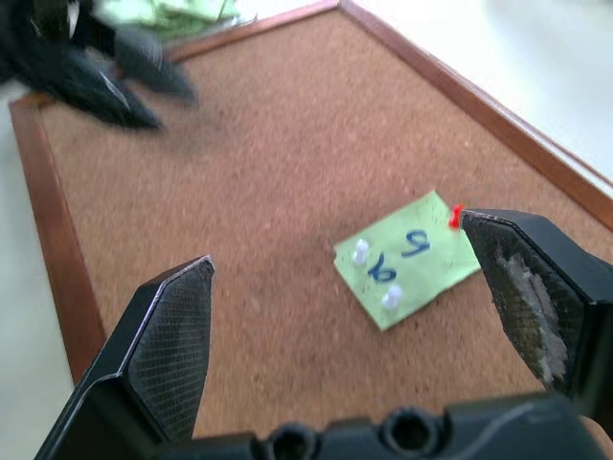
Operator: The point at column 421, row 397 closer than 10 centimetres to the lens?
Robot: No.
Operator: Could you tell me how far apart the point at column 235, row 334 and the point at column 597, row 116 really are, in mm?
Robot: 329 millimetres.
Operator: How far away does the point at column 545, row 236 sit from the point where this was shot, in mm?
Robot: 74 millimetres.
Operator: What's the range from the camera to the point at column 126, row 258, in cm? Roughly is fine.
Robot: 20 centimetres.
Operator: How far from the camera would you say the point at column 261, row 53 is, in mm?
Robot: 304 millimetres.
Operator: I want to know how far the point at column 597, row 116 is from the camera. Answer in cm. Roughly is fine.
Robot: 30 centimetres.
